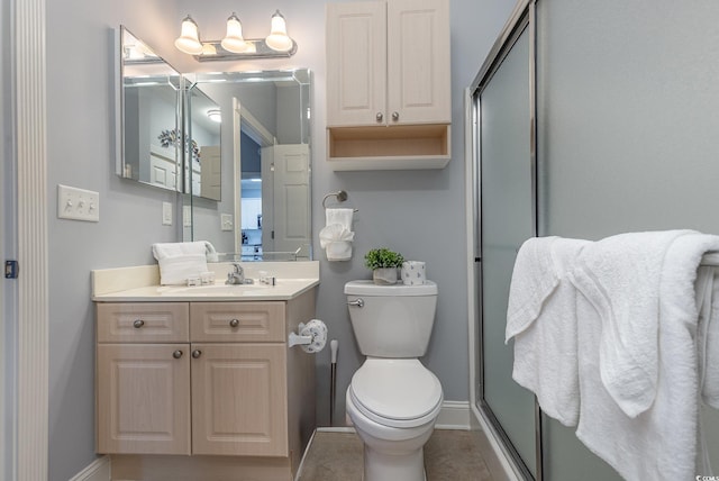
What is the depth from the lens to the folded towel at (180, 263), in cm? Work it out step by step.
Edges: (154, 258), (207, 258)
Real span parallel to the image plane ~ 25.9 cm
Span in the image = 207 - 154 = 53 px
Focal length ~ 330 px
Distance = focal length * real span / span in the image = 330 * 25.9 / 53 = 161.3 cm
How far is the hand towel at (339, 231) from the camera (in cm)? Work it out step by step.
Edges: (336, 208), (336, 261)
Real span parallel to the image plane ~ 28.0 cm
Span in the image = 261 - 208 = 53 px
Distance = focal length * real span / span in the image = 330 * 28.0 / 53 = 174.3 cm
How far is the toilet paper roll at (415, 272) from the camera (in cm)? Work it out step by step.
Edges: (401, 273), (426, 273)
Real span parallel to the image plane ~ 12.3 cm
Span in the image = 426 - 401 = 25 px
Distance = focal length * real span / span in the image = 330 * 12.3 / 25 = 162.4 cm
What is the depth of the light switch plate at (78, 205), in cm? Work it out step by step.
Edges: (57, 203), (99, 203)
Real span parallel to the image plane ~ 15.3 cm
Span in the image = 99 - 57 = 42 px
Distance = focal length * real span / span in the image = 330 * 15.3 / 42 = 120.2 cm
